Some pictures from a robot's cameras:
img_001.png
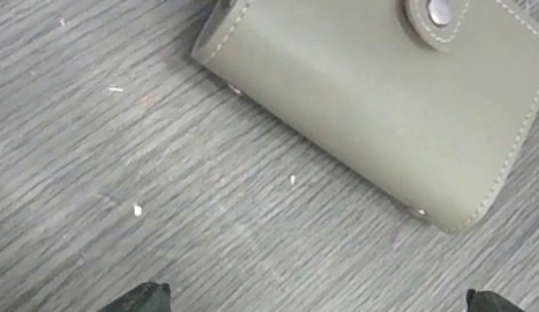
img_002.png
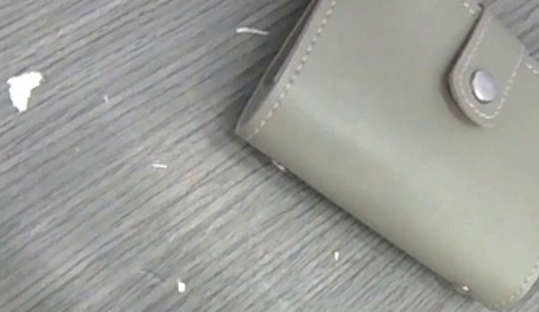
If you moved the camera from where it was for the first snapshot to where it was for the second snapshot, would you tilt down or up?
Up.
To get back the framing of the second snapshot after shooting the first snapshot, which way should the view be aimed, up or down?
Up.
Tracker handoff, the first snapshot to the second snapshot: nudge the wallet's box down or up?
Down.
